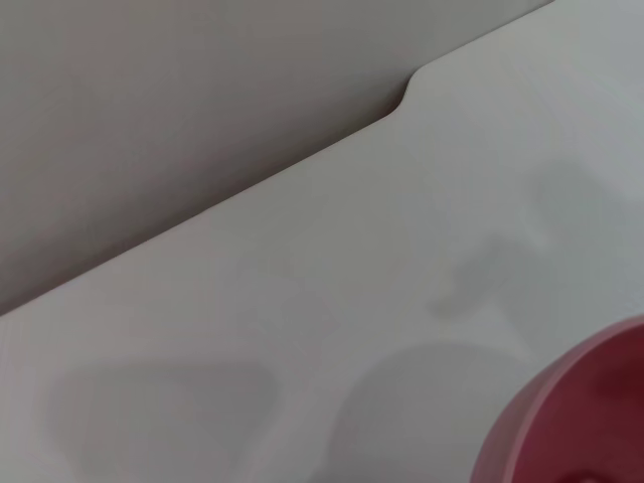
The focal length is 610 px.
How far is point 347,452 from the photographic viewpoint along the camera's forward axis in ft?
0.93

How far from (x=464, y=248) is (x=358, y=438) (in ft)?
0.43

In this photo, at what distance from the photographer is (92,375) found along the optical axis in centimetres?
29.6

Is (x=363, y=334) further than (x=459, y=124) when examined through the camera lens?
No

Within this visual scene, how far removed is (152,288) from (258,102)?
125 millimetres

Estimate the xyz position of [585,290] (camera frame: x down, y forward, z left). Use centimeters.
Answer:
(2.6, 35.0, -15.2)

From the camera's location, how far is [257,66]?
1.121 feet

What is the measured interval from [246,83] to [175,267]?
0.361 feet

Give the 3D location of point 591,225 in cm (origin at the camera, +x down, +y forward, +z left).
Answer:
(-1.1, 37.8, -16.8)

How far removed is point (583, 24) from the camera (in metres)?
0.50

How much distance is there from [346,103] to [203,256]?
0.16 m

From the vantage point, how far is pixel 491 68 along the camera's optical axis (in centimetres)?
46.1

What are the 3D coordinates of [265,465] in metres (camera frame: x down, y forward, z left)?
(0.100, 0.278, 0.023)

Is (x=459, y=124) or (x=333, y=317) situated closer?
(x=333, y=317)

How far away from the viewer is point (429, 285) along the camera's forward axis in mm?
342

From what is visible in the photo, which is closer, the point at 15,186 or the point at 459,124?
the point at 15,186

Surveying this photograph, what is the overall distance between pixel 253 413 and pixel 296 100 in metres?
0.20

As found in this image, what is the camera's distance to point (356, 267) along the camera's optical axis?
1.134 ft

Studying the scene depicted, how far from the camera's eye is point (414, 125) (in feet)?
1.37

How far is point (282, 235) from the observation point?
0.35 metres

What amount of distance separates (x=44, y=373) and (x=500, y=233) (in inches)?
10.22
